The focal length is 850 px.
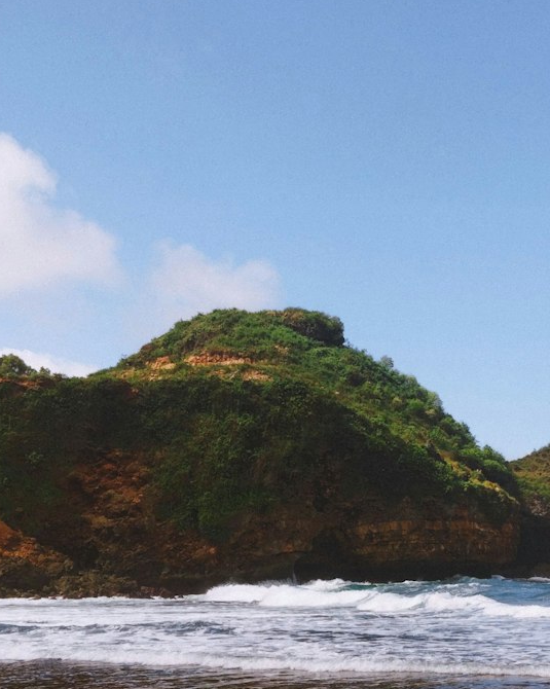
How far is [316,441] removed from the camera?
1602 inches

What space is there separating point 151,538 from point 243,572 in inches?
174

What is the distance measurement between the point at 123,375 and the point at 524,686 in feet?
134

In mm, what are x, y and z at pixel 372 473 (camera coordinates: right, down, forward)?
(4837, 6416, 41390)

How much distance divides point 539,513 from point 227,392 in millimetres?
20670

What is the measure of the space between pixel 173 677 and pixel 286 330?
50.7m

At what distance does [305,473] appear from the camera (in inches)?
1576

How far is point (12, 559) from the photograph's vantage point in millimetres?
33681

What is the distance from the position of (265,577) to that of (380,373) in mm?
24727

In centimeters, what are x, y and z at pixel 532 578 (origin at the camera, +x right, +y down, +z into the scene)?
(1454, 1327, 4621)

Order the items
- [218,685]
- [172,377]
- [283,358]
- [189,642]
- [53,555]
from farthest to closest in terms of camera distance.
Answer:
[283,358]
[172,377]
[53,555]
[189,642]
[218,685]

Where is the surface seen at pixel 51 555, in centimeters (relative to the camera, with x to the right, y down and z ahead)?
(-902, 865, 3504)

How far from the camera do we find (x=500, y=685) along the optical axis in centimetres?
950

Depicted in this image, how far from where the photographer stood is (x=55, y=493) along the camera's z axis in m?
38.3

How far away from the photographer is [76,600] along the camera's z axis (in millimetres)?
30924

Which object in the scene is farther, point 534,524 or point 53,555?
point 534,524

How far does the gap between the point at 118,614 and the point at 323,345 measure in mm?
41500

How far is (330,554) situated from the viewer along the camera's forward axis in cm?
4123

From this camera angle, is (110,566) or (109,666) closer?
(109,666)

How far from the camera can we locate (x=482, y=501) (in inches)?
1711

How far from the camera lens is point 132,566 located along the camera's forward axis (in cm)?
3774

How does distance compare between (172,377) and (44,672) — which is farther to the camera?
(172,377)

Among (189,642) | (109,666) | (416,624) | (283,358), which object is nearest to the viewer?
(109,666)
